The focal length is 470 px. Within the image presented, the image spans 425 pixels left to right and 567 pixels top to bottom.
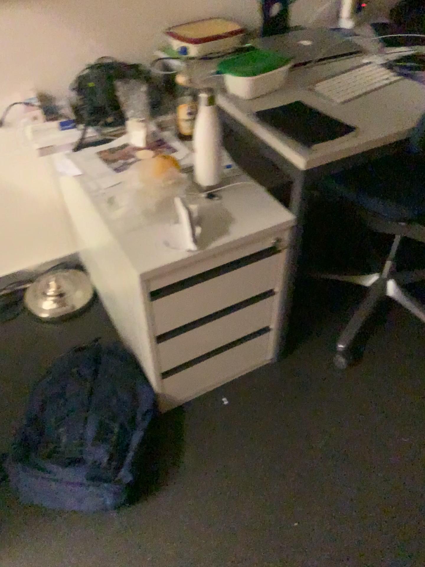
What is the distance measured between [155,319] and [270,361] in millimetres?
543

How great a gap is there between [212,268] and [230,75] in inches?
23.3

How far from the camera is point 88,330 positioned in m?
1.73

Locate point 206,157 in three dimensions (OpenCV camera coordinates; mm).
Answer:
(-15, -311, 1223)

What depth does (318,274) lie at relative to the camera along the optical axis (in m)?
1.84

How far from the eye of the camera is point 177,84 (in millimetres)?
1527

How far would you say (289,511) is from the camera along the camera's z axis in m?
1.25

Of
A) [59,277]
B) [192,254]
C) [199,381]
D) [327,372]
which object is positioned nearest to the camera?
[192,254]

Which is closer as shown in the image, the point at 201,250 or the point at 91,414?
the point at 201,250

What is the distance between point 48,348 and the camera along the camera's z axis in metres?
1.66

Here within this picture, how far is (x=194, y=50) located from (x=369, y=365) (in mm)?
1170

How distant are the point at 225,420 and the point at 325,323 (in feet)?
1.77

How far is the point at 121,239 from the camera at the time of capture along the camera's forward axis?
1.12m

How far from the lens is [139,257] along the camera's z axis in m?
1.07

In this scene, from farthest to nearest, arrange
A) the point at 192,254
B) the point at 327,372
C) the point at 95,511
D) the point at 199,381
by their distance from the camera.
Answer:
the point at 327,372 → the point at 199,381 → the point at 95,511 → the point at 192,254

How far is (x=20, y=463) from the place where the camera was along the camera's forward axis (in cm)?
130

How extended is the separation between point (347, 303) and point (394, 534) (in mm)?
808

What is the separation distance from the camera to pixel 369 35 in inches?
65.5

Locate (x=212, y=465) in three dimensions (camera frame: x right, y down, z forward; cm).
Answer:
(0, 53, 135)

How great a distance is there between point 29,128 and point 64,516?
1128mm

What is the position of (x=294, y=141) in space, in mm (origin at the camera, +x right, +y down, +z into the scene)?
(201, -329, 1148)

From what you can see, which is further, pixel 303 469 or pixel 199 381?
pixel 199 381

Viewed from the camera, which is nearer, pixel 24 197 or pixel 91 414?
pixel 91 414
